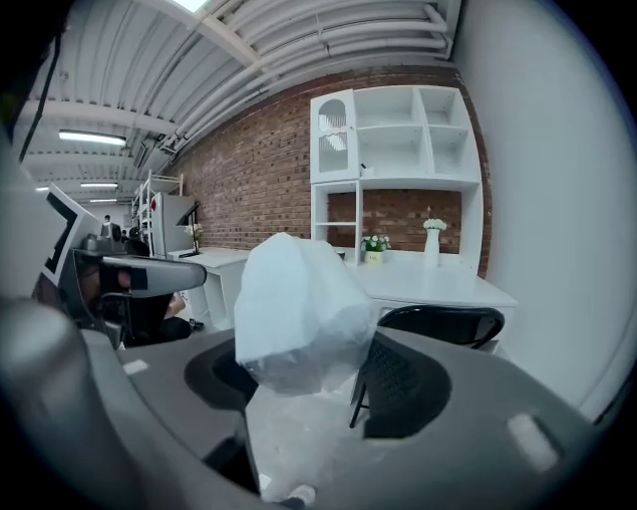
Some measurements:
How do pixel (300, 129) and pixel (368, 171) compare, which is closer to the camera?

pixel (368, 171)

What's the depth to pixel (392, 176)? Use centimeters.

Maybe 70.8 cm.

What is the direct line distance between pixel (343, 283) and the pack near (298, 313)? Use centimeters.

~2.7 cm

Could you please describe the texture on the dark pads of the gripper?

The dark pads have a fine, ridged or grid-like texture.

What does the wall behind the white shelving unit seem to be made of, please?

Reddish-brown brick

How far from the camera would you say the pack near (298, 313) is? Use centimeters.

That's 5.8 cm.

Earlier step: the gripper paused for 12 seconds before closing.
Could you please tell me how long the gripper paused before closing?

The gripper paused for 12 seconds before closing.

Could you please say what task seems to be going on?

The gripper seems to be holding and moving a white, bag-like object near a white desk.

